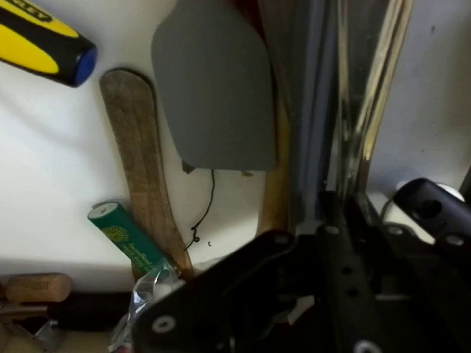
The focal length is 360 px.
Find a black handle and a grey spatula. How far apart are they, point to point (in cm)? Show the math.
Black handle: at (442, 216), depth: about 19.2 cm
Grey spatula: at (214, 88), depth: about 17.1 cm
Difference in the image plane: about 13.4 cm
Depth difference = 19.2 - 17.1 = 2.1 cm
Straight-line distance = sqrt(difference in the image plane^2 + depth difference^2) = sqrt(13.4^2 + 2.1^2) = 13.6 cm
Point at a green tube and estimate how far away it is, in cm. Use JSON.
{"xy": [128, 240], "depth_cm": 24.7}
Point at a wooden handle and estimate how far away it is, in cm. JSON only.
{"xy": [135, 132], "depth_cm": 20.4}
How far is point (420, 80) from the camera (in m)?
0.17
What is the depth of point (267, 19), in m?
0.15
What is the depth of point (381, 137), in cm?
19.2
